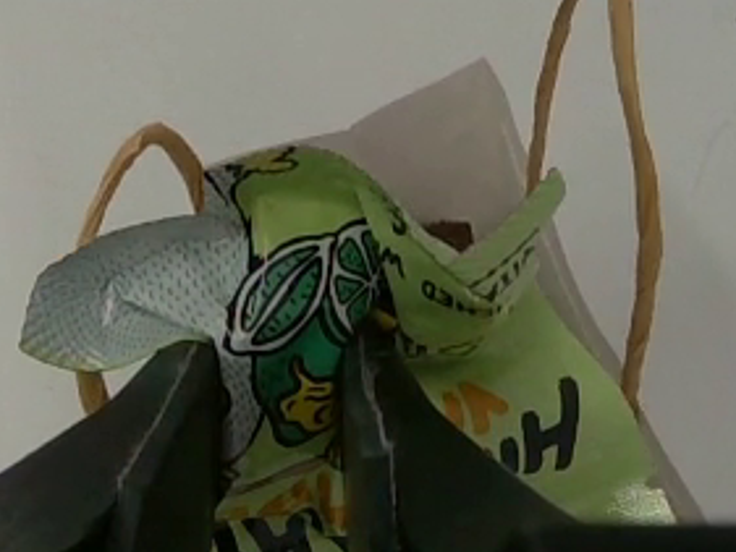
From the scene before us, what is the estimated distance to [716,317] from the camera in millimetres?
431

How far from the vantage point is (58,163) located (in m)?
0.544

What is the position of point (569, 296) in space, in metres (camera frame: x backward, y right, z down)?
(-0.439, 0.085, 0.009)

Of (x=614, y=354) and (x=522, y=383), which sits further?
(x=614, y=354)

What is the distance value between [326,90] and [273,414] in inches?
16.27

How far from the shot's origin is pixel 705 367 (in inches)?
16.56

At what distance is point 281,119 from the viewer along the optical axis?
0.529 meters

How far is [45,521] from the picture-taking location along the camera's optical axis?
0.076 metres

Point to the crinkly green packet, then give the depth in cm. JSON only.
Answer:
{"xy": [292, 299], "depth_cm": 13.3}

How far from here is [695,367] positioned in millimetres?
422

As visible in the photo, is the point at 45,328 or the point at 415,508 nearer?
the point at 415,508

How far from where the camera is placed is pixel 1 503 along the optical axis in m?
0.081

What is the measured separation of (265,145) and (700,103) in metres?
0.213

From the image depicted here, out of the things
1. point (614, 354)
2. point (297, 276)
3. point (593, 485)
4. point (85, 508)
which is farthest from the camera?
point (614, 354)

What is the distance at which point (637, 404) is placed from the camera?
16.43 inches

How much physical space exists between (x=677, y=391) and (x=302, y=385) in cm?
31.3

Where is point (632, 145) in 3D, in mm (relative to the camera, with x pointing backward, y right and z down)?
(-476, 122, -61)

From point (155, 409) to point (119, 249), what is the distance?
39 mm

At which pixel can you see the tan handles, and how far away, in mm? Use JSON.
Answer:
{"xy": [593, 108], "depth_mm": 495}
